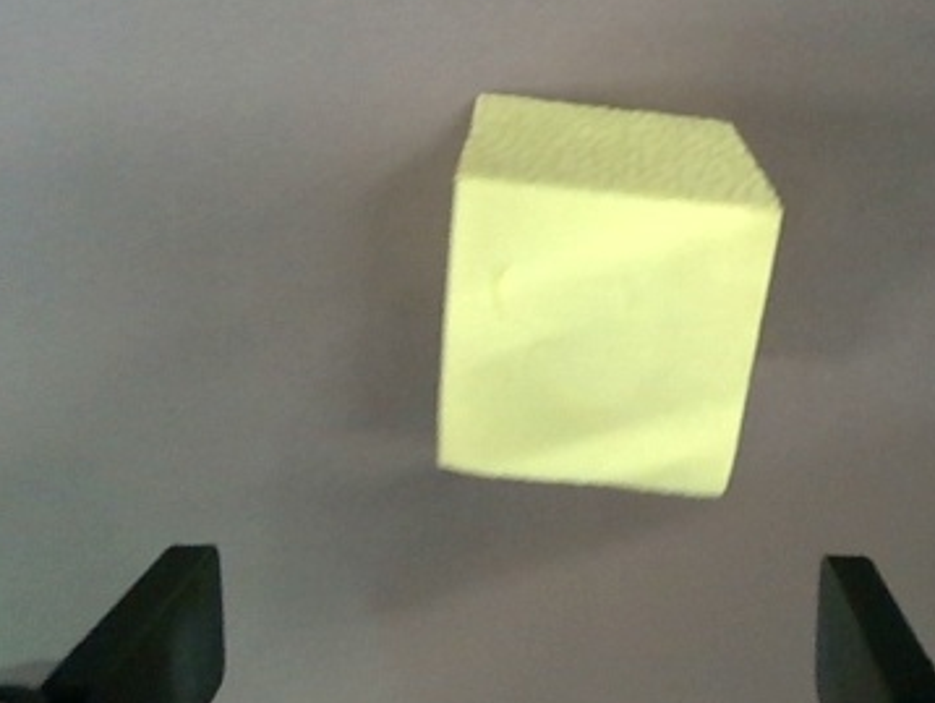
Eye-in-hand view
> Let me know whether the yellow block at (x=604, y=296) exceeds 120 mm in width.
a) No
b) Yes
a) No
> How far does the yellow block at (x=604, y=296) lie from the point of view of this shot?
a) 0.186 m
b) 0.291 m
a) 0.186 m
